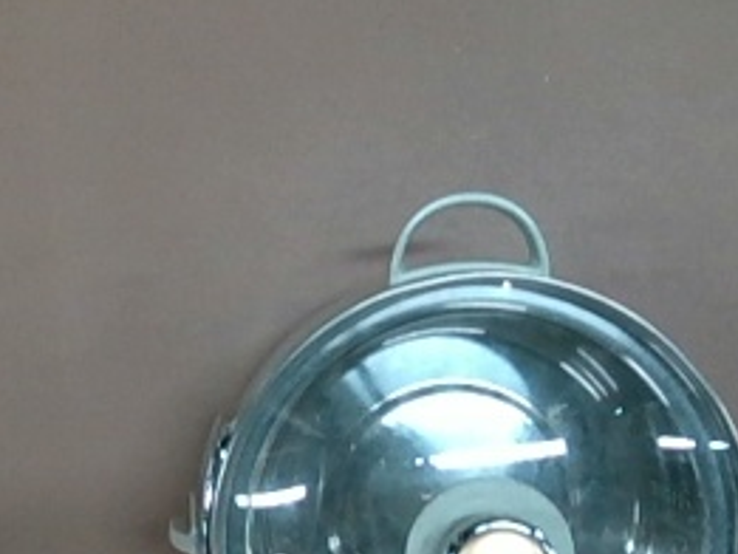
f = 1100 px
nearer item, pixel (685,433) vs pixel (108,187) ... Pixel (685,433)
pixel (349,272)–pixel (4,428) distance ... 21.2 centimeters
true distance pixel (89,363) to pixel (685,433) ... 31.6 centimeters
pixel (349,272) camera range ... 61.3 centimeters
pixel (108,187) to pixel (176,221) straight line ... 4.2 centimeters
